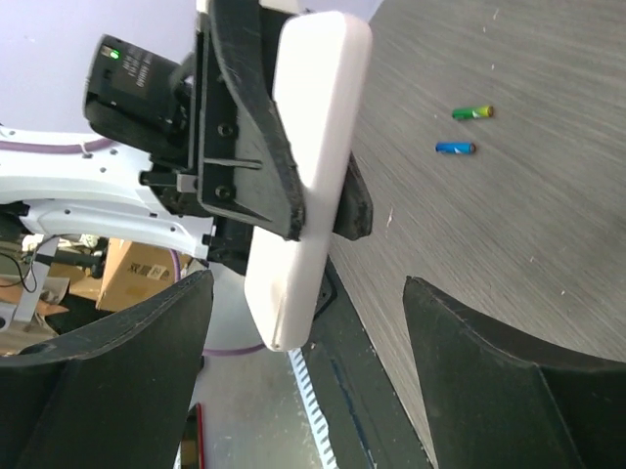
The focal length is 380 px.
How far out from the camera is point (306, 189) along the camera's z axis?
13.3 centimetres

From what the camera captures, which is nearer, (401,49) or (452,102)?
(452,102)

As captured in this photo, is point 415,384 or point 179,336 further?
point 415,384

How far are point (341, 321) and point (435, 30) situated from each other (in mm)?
376

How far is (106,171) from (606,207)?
15.31 inches

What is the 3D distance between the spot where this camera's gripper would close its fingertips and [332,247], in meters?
0.36

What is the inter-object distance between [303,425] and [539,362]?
1.439 feet

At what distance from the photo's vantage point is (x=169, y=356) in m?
0.10

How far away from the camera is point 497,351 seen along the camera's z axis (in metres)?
0.07

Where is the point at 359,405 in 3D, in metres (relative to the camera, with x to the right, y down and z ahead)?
(0.046, 0.177, 0.393)

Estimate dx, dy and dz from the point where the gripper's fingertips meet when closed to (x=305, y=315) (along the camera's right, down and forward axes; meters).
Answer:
(-0.001, 0.015, 0.006)

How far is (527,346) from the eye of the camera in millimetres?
78

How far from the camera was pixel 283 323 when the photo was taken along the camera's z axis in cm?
15.3

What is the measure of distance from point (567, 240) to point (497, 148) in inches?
4.42

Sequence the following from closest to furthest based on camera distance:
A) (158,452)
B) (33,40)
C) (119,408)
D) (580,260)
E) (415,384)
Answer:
(119,408), (158,452), (580,260), (415,384), (33,40)

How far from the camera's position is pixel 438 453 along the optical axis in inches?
4.19

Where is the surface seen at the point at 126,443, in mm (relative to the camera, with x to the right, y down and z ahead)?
(-40, 45, 82)

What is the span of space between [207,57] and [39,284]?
72.0 centimetres

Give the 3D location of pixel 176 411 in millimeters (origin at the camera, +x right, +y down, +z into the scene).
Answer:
(-40, 52, 110)

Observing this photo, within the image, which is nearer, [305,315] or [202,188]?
[305,315]

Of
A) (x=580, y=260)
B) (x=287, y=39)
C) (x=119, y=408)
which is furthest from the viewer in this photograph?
(x=580, y=260)

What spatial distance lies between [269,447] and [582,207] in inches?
17.34

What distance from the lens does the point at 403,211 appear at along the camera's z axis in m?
0.43

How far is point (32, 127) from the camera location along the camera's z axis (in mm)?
547

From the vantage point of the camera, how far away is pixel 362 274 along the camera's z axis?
44.9 cm

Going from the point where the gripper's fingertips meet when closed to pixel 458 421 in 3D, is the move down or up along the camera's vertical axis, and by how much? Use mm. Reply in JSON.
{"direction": "down", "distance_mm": 27}

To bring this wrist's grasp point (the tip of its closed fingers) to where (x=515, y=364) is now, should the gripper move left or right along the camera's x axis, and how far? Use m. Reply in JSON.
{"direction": "right", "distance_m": 0.038}
